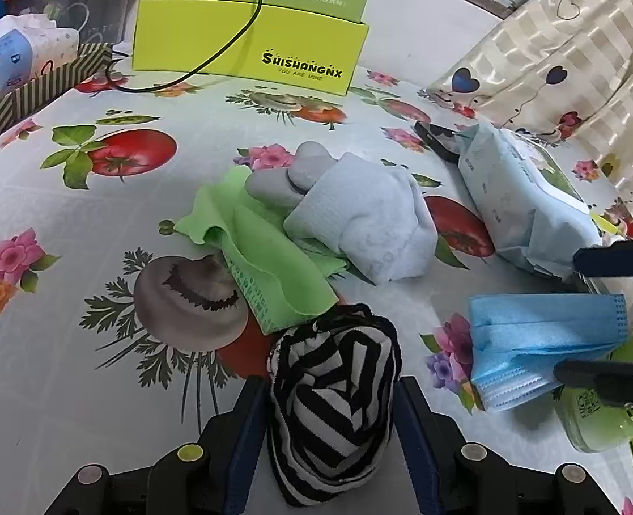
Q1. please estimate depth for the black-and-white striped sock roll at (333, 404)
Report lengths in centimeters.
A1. About 10.5 cm.

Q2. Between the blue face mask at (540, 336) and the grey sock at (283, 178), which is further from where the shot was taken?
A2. The grey sock.

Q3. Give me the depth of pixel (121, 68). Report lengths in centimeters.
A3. About 33.5 cm.

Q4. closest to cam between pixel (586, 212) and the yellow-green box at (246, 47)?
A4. Pixel (586, 212).

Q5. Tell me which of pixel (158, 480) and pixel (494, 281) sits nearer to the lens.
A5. Pixel (158, 480).

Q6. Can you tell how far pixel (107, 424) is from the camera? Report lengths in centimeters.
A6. About 9.9 cm.

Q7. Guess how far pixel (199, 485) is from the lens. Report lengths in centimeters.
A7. About 6.4 cm.

